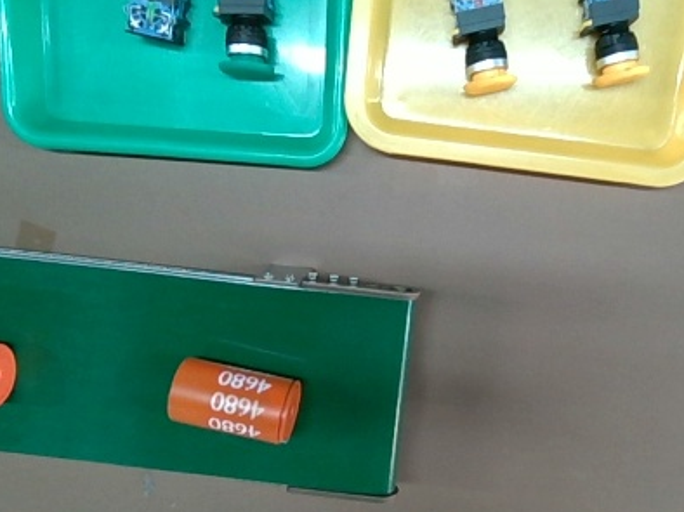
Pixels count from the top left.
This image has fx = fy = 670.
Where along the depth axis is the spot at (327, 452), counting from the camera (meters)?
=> ~0.487 m
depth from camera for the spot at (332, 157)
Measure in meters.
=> ~0.504 m
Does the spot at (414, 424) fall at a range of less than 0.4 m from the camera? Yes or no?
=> no
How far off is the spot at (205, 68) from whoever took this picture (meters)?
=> ~0.528 m
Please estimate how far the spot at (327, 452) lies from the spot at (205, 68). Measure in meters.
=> ~0.299 m
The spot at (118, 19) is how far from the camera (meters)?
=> ~0.532 m
